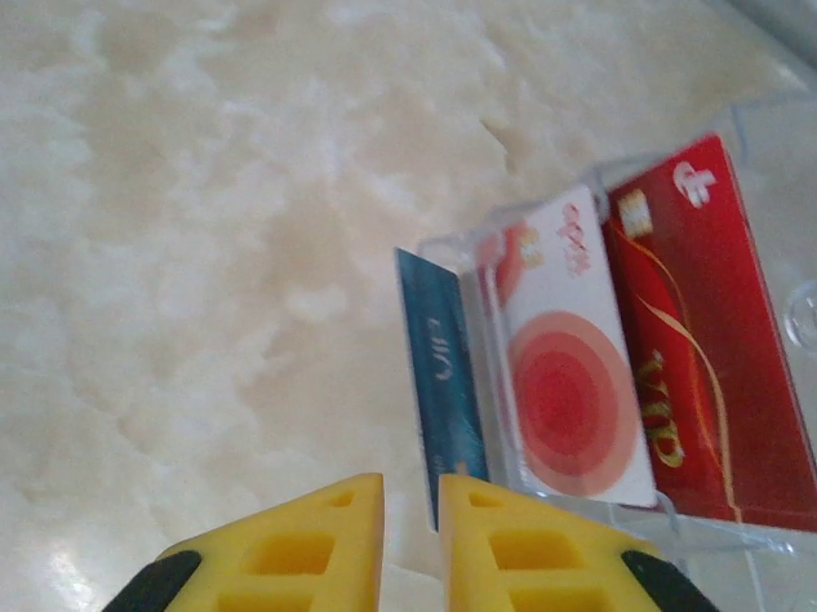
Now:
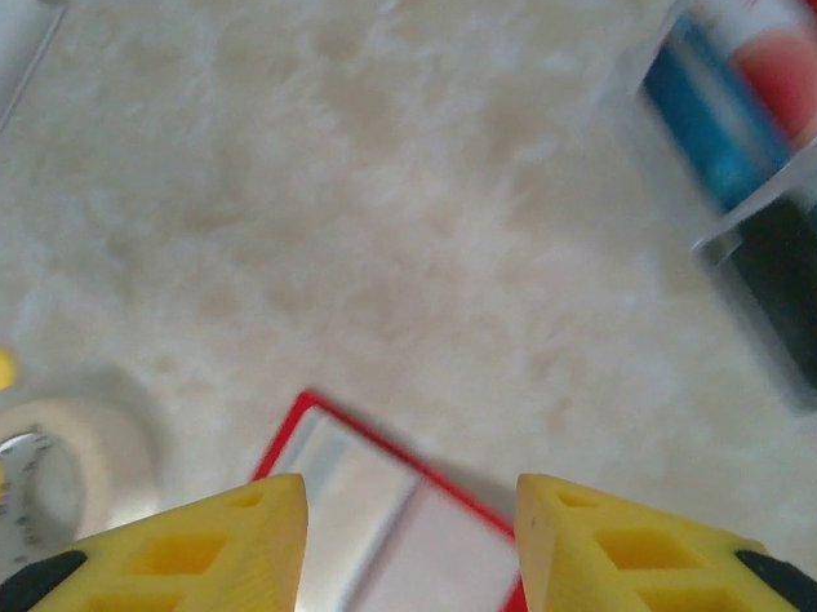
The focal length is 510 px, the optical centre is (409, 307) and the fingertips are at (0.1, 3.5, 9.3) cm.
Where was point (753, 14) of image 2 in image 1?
[571, 284]
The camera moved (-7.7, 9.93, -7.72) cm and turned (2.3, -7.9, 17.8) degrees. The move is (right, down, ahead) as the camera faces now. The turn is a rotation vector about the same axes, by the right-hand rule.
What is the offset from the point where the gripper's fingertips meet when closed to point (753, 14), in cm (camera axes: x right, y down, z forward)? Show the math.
Same point in image 1: (571, 284)
Lens distortion: small
With the camera's turn undone = (571, 284) rotated by (-2.3, 7.9, -17.8) degrees = (638, 241)
Disparity in y = 241 − 14 = 227 px
Pixels from centre = 241 − 307 = -66 px
Depth = (focal length × move down − pixels from centre × move ahead) / disparity = (510 × 9.93 − (-66) × (-7.72)) / 227 = (5064.3 − 509.52) / 227 = 4554.78 / 227 = 20.1 cm
Right of the camera ≈ 13.8 cm
Down from the camera ≈ -11.7 cm
Offset = (right, down, depth) − fingertips = (13.8, -11.7, 20.1) − (0.1, 3.5, 9.3) = (13.7, -15.2, 10.8) cm
Would the fingertips close on that exact spot? no
